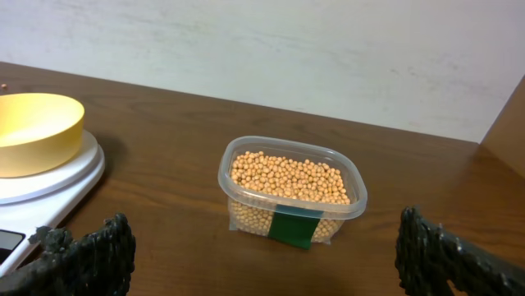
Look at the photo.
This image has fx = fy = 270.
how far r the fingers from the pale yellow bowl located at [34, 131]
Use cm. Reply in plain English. From the fingertips, the distance to the pale yellow bowl comes to 35 cm.
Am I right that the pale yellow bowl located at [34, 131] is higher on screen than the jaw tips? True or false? True.
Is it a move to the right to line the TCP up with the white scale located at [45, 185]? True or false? false
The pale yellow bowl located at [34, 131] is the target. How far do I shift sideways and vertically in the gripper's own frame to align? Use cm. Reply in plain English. Aligning the claw with the pale yellow bowl located at [34, 131] in the gripper frame takes 27 cm left and 4 cm down.
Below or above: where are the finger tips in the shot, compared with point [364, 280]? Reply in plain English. The finger tips appear above point [364, 280] in the shot.
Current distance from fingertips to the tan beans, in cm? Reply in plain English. Measured from the fingertips, the tan beans are 22 cm away.
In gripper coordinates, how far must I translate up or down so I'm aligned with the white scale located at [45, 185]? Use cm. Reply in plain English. The TCP, moving up or down in the tool frame to center on the white scale located at [45, 185], needs to go 8 cm down.
